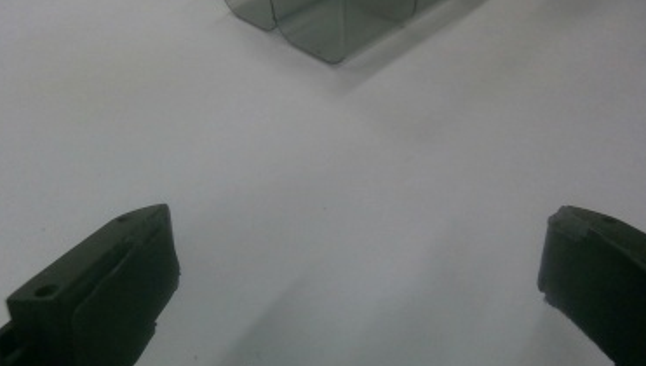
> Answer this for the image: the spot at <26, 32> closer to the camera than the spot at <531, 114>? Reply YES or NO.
NO
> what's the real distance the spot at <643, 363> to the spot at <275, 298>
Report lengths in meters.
0.100
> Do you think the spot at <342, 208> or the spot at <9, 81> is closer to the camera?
spot at <342, 208>
